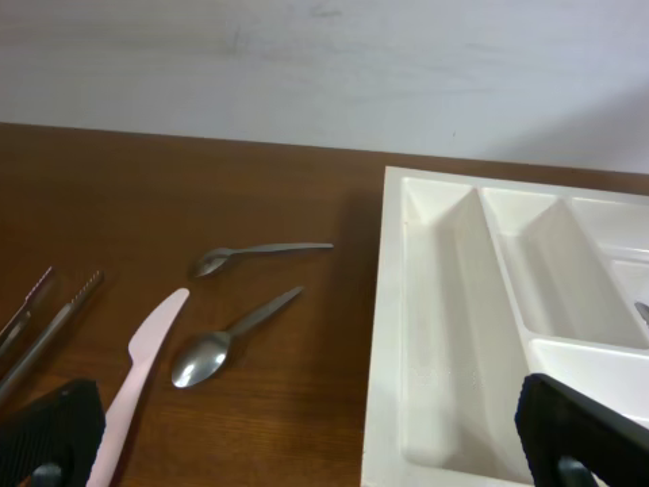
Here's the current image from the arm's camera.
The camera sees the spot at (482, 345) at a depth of 317 millimetres.
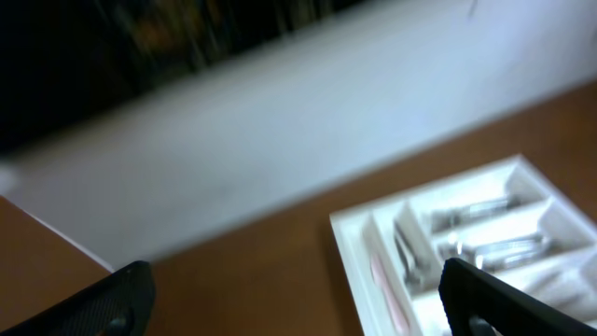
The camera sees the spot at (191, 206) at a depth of 764 millimetres.
